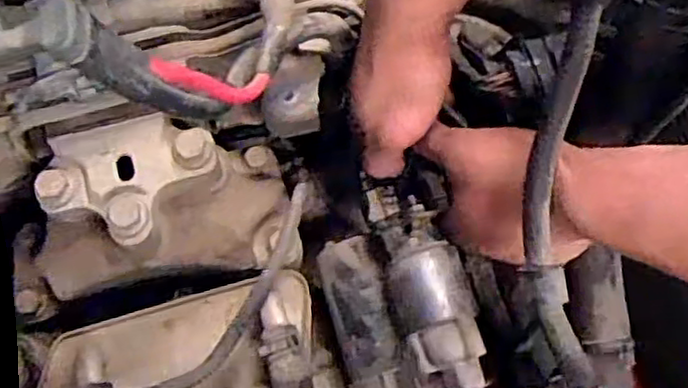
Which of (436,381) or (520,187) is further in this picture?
(436,381)

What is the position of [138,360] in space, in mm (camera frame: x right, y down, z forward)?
(-131, 106, 441)

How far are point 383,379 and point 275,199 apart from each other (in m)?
0.147

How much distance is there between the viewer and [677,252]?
0.317 m

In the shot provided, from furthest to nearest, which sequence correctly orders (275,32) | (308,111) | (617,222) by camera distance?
(308,111) → (275,32) → (617,222)

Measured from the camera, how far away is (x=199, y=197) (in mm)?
477

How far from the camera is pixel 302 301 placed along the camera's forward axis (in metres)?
0.449

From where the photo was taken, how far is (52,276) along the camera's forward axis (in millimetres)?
464

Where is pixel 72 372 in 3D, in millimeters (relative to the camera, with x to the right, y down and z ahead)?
(-166, 109, 424)

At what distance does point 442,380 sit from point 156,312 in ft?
0.636

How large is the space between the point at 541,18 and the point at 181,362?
0.364 m

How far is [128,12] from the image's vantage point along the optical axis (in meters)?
0.429

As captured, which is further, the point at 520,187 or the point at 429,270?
the point at 429,270

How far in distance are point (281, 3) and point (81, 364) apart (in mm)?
251

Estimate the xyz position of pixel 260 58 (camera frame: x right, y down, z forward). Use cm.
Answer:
(-4.8, -7.8, 40.1)

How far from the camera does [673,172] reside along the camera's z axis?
0.333m

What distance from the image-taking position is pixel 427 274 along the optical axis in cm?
44.9

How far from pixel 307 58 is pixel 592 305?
10.22 inches

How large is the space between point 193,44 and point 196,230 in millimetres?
125

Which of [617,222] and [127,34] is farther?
[127,34]

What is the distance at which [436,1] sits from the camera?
15.09 inches

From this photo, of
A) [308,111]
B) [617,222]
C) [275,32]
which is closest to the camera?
[617,222]

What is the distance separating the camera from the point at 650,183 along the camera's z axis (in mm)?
332
